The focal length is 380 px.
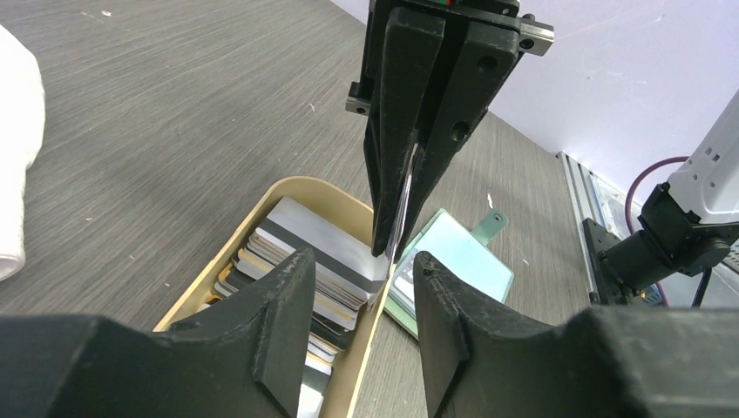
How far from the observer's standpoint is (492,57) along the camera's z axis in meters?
0.15

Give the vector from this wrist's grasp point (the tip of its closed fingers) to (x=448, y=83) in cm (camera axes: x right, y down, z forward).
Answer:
(3.6, -7.2, 0.9)

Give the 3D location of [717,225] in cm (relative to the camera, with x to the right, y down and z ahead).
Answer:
(35.9, 1.4, 38.4)

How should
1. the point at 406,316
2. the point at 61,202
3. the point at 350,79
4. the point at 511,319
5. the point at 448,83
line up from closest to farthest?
1. the point at 511,319
2. the point at 448,83
3. the point at 61,202
4. the point at 406,316
5. the point at 350,79

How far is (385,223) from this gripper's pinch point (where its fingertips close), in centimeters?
5.0

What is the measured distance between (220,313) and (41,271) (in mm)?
186

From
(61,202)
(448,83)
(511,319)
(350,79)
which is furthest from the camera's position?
(350,79)

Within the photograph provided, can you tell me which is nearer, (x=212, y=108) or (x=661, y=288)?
(x=212, y=108)

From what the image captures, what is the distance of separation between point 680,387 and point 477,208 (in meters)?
0.43

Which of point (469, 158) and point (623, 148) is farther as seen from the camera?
point (623, 148)

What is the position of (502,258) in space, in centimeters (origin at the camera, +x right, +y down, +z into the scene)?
(14.5, 5.1, 41.0)

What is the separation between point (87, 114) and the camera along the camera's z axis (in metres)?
0.28

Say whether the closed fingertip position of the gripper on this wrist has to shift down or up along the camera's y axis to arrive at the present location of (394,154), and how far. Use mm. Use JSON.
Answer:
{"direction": "up", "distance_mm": 45}

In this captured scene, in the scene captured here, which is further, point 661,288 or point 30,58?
point 661,288

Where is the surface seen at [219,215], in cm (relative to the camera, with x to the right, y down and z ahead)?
(-11.0, 0.3, 27.4)

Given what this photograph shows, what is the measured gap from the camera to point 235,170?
309mm

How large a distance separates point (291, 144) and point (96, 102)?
156mm

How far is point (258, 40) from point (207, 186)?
0.26 meters

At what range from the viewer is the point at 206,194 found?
11.04 inches

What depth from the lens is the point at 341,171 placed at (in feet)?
1.23

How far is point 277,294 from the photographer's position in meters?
0.09

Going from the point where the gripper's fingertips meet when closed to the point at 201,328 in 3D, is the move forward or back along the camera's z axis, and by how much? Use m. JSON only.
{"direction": "back", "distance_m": 0.081}

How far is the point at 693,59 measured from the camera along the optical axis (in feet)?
1.93

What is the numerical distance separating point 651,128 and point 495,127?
286mm

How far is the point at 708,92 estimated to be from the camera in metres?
0.61

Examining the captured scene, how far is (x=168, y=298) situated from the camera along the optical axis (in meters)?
0.22

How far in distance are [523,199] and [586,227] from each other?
0.12m
